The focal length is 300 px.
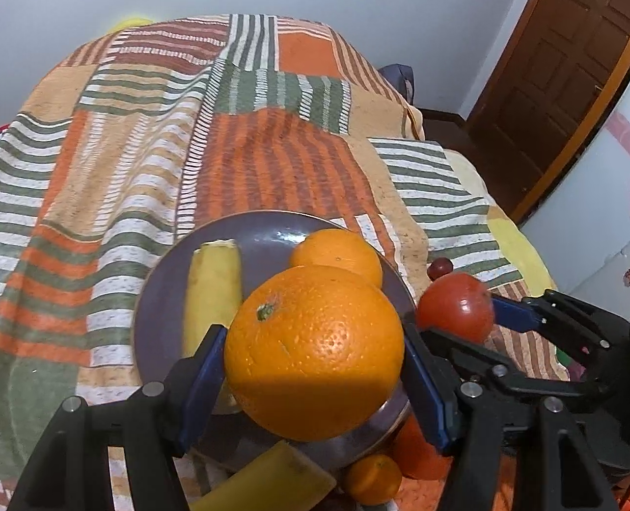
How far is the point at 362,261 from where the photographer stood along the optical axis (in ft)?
0.634

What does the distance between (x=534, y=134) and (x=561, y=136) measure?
0.205 m

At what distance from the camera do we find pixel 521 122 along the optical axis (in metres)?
1.495

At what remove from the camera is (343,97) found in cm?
42.1

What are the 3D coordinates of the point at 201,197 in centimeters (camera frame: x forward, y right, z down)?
(25.5, -10.2, -5.2)

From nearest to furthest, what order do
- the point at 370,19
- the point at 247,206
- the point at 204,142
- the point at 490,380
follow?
1. the point at 490,380
2. the point at 247,206
3. the point at 204,142
4. the point at 370,19

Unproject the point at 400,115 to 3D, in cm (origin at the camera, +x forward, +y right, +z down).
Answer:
(49.0, 15.6, -25.2)

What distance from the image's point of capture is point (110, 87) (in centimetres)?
29.3

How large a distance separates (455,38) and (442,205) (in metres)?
1.794

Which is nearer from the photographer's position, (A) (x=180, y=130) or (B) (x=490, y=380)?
(B) (x=490, y=380)

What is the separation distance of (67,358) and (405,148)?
0.428 meters

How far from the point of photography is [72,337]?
6.37 inches

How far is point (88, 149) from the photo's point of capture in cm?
26.0

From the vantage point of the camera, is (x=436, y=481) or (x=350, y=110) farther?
(x=350, y=110)

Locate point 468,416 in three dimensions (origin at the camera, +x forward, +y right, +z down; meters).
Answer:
(0.065, 0.041, 0.044)

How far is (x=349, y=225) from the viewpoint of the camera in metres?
0.270

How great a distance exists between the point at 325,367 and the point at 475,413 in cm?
4.6

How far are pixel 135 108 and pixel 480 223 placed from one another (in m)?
0.467

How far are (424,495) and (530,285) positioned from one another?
0.293 meters

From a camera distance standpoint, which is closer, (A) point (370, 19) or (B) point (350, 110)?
(B) point (350, 110)

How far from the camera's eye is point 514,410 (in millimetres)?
65

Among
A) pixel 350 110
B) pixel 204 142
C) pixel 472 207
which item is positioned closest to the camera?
pixel 204 142

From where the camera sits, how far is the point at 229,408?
15.8 centimetres
